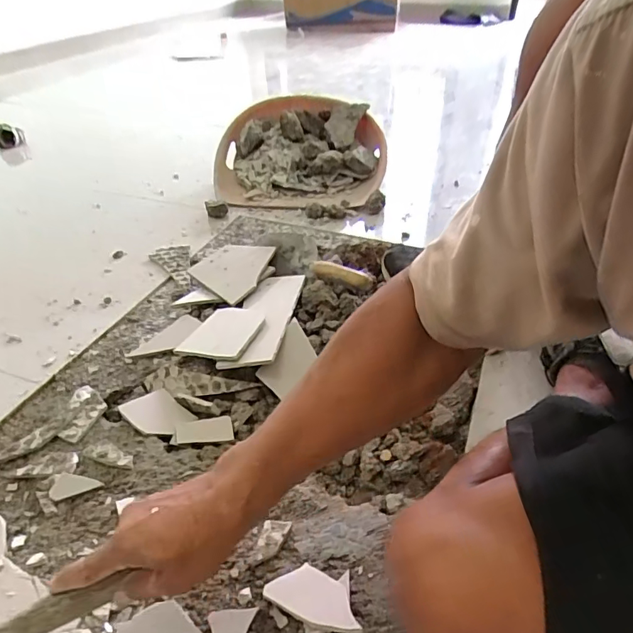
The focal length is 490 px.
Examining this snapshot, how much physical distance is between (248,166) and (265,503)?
105.4cm

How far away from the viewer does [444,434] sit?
0.680 m

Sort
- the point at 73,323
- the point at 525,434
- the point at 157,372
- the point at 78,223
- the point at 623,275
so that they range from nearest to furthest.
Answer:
1. the point at 623,275
2. the point at 525,434
3. the point at 157,372
4. the point at 73,323
5. the point at 78,223

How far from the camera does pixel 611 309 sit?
10.17 inches

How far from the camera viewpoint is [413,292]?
0.384 metres

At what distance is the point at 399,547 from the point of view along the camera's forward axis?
16.23 inches

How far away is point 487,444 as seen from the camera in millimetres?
502

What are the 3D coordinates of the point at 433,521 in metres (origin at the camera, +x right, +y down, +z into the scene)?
(0.099, 0.173, 0.416)

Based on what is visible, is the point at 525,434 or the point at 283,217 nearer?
the point at 525,434

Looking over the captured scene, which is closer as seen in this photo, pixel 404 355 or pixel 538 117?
pixel 538 117

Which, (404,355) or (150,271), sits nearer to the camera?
(404,355)

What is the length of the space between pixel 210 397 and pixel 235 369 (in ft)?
0.189

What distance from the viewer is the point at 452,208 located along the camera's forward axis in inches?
47.90

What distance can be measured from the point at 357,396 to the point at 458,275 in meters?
0.128

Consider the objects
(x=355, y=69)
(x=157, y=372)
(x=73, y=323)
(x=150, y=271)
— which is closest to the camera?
(x=157, y=372)

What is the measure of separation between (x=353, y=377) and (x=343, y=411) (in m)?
0.029

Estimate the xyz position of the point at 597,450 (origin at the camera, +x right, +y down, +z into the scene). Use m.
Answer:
(0.251, 0.120, 0.441)

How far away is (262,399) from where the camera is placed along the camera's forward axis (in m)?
0.709

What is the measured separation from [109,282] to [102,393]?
11.28 inches

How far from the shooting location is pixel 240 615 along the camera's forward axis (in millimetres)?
482

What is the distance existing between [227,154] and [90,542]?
1009 mm

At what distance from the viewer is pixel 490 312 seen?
1.077ft

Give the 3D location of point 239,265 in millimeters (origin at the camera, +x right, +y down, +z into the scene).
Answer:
(-141, -94, 907)
